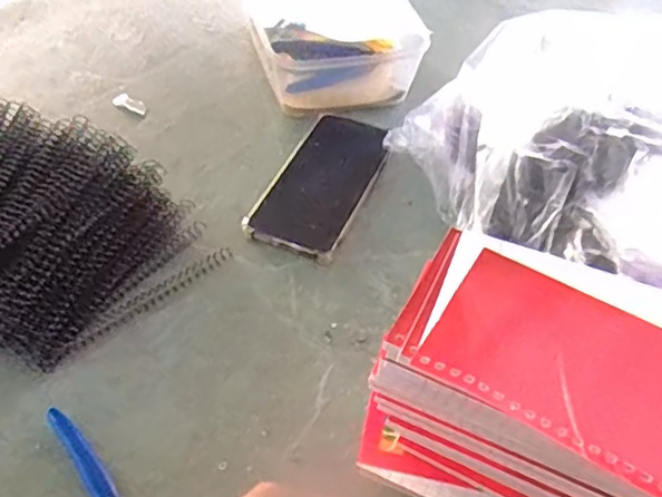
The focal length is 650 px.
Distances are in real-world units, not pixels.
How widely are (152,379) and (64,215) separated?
134 millimetres

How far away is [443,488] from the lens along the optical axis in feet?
1.06

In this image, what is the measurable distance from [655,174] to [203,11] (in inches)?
22.92

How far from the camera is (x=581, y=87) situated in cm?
56.8

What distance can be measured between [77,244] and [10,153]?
95 mm

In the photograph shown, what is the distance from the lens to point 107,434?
1.376 ft

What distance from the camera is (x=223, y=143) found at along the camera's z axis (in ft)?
2.06

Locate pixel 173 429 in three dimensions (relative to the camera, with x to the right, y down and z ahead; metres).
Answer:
(-0.103, 0.118, 0.426)

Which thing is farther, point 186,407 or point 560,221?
point 560,221

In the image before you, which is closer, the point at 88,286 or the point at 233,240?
the point at 88,286

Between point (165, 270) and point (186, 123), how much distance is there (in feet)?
0.65

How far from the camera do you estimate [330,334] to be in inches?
19.04

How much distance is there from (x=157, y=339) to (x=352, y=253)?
0.17m

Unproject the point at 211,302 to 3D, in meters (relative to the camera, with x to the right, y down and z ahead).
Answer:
(-0.091, 0.041, 0.498)

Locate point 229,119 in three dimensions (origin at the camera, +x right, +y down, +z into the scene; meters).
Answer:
(-0.102, -0.129, 0.654)

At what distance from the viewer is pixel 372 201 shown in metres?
0.57

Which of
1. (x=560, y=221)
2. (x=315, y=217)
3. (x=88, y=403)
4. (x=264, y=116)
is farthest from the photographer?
(x=264, y=116)

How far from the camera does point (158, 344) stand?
469mm

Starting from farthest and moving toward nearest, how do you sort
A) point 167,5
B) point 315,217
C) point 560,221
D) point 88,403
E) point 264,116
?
1. point 167,5
2. point 264,116
3. point 315,217
4. point 560,221
5. point 88,403

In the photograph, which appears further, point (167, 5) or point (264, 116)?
point (167, 5)

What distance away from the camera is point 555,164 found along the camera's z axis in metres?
0.50

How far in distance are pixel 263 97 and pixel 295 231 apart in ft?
0.67

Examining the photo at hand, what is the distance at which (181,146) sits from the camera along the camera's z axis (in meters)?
0.62
